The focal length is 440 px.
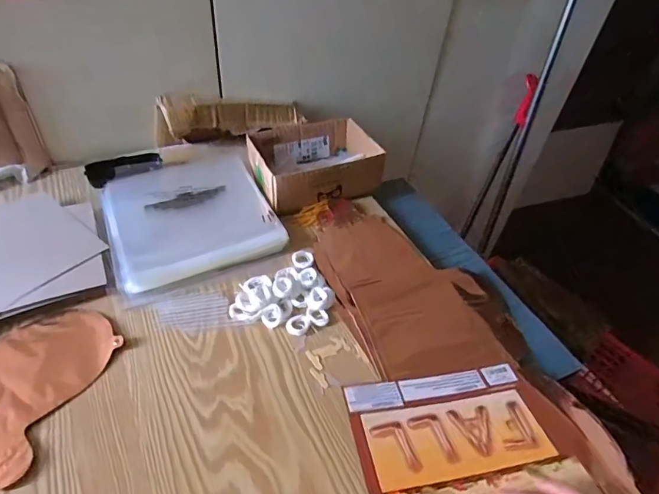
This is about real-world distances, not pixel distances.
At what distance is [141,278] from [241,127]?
13.28 inches

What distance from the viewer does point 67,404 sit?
1.413 feet

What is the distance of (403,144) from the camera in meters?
1.10

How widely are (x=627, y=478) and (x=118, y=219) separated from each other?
26.01 inches

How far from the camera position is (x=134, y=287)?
1.743 feet

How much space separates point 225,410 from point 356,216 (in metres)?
0.34

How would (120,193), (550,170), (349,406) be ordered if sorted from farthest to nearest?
(550,170) → (120,193) → (349,406)

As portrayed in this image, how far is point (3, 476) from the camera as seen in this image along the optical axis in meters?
0.38

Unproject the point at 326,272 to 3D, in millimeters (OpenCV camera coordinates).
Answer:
(-4, 34, 571)

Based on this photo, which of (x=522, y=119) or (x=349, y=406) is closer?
(x=349, y=406)

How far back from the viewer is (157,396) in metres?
0.45

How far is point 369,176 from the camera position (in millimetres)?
669

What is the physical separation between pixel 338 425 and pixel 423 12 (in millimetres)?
824

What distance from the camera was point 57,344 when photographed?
476 millimetres

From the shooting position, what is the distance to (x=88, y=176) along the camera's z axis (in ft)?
2.18

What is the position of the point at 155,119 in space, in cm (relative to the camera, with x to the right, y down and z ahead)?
(-29.9, -21.9, 73.7)

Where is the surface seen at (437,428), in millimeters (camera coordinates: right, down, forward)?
(107, 180, 438)

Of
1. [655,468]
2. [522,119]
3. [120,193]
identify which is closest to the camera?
[120,193]

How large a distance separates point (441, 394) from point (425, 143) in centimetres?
78.8

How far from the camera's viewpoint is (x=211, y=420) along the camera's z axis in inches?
17.06

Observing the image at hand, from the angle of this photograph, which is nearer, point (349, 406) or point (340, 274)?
point (349, 406)

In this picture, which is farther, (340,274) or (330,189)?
(330,189)

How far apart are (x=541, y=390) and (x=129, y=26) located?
0.76 meters
